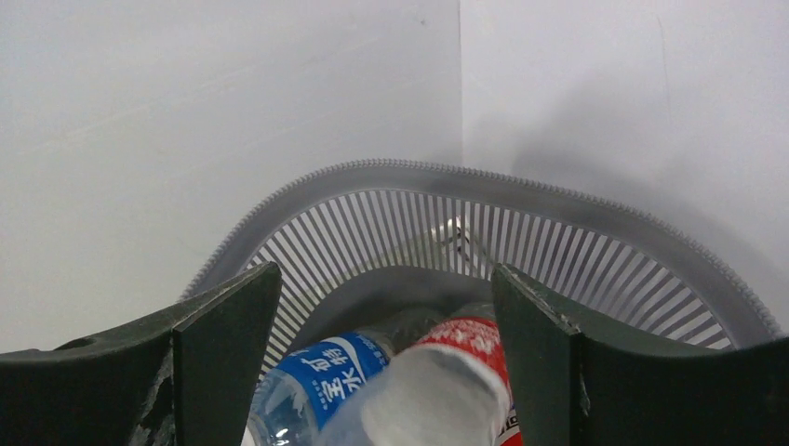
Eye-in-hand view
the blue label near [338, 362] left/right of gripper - left
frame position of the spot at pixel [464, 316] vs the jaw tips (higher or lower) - lower
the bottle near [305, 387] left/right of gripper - left
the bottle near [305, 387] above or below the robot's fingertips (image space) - below
